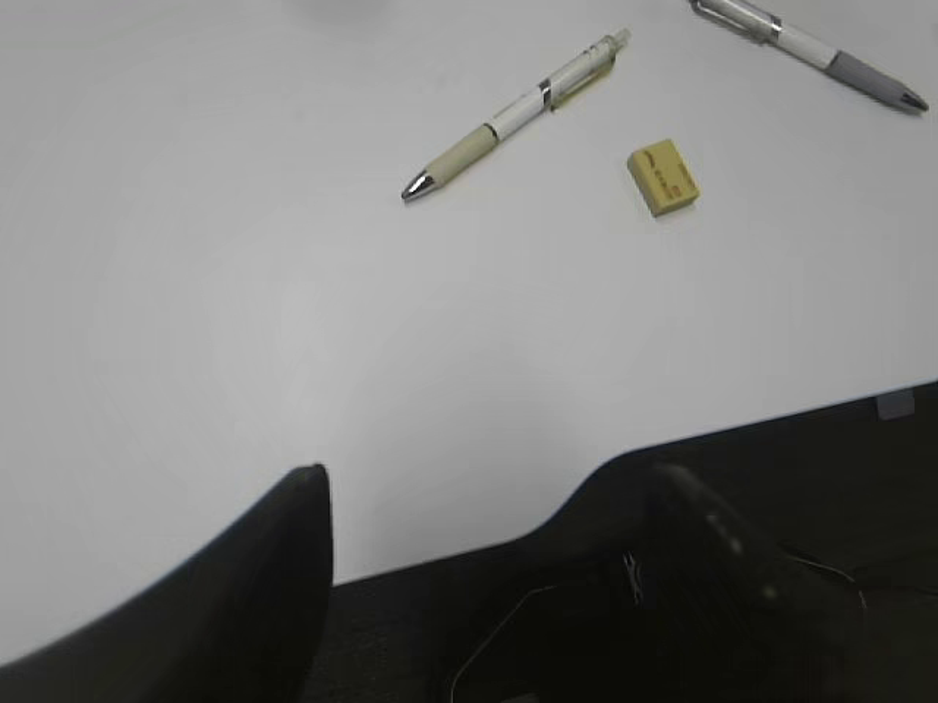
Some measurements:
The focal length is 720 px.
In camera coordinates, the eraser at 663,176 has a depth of 34.1 centimeters.
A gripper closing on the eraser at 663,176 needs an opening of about 2.4 centimeters.
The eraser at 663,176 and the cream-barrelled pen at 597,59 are 7.1 centimeters apart.
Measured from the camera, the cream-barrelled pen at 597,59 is 36.0 centimeters away.
